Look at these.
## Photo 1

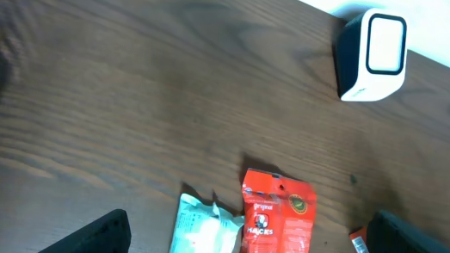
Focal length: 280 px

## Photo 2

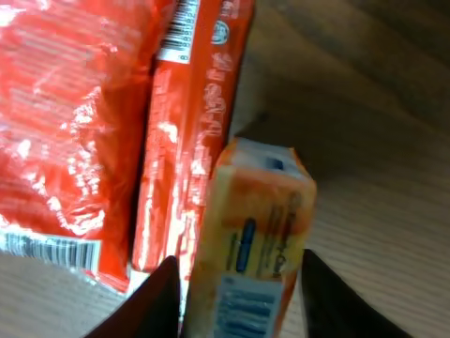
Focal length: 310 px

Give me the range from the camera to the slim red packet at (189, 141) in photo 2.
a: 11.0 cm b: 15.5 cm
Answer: a
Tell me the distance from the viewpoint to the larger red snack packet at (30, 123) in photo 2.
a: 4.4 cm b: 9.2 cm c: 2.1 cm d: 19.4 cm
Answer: b
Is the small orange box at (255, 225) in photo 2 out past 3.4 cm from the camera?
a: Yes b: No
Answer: a
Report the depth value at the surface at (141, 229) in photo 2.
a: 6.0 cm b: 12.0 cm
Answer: b
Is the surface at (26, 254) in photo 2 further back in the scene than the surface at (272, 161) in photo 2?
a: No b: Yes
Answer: b
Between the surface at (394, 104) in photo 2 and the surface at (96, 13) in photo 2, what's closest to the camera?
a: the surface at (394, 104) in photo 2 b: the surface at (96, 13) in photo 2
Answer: b
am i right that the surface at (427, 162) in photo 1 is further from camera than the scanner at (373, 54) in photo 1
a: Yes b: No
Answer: a
